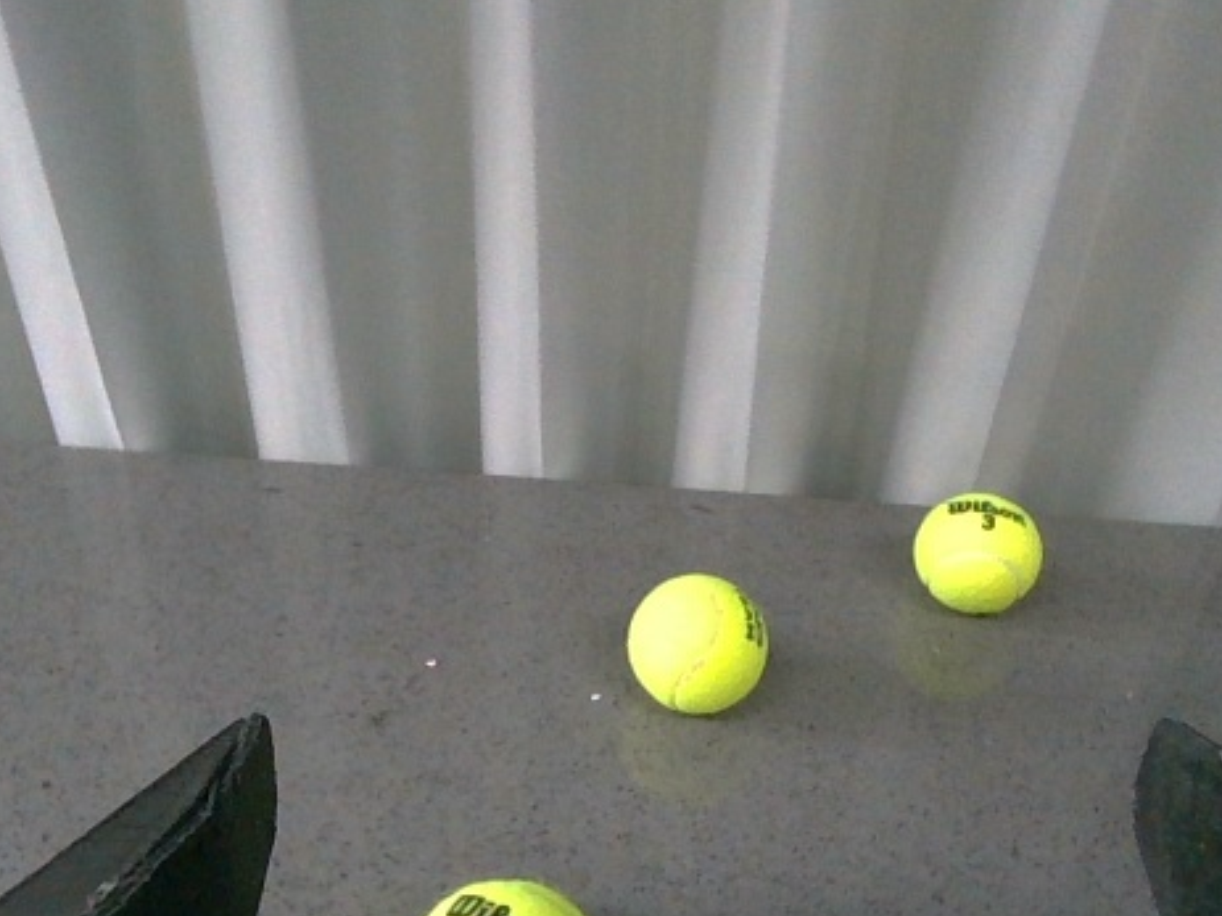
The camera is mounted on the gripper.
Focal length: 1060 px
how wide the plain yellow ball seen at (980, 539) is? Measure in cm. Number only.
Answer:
6.9
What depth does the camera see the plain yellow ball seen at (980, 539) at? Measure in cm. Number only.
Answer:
57.9
